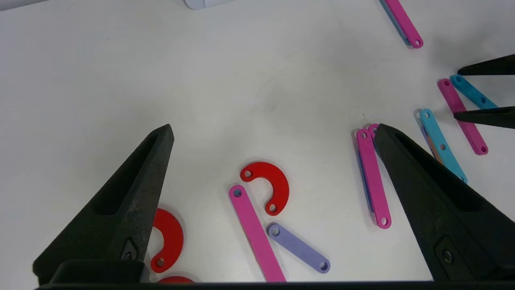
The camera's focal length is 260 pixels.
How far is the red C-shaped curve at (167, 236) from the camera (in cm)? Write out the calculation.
Physical span ~ 6.0 cm
Edge pixels: (165, 270), (169, 212)
Span in pixels = sqrt((169 - 165)**2 + (270 - 212)**2) = 58 px
Distance from the camera = focal length * physical span / span in pixels = 260 * 6.0 / 58 = 26.9 cm
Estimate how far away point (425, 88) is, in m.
0.393
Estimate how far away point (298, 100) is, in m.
0.352
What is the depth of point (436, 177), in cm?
9.3
